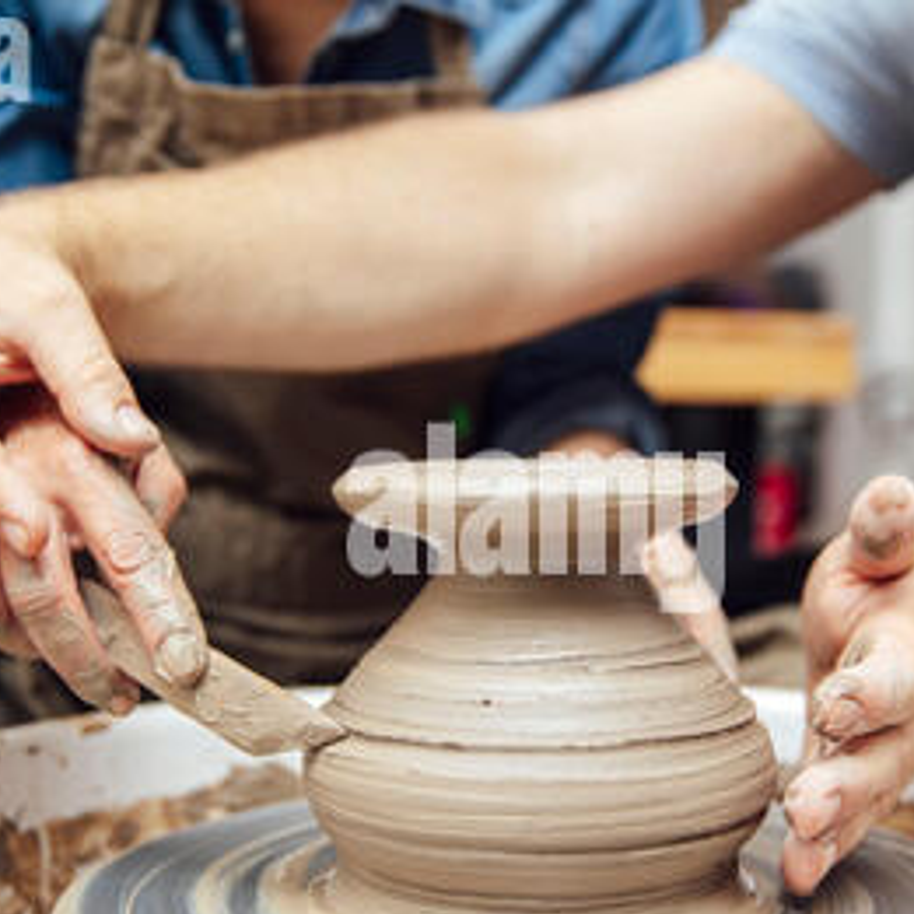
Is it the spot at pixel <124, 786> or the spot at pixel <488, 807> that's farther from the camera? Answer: the spot at pixel <124, 786>
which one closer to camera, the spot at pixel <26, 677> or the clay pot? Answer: the clay pot
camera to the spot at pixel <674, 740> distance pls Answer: 72.0 cm
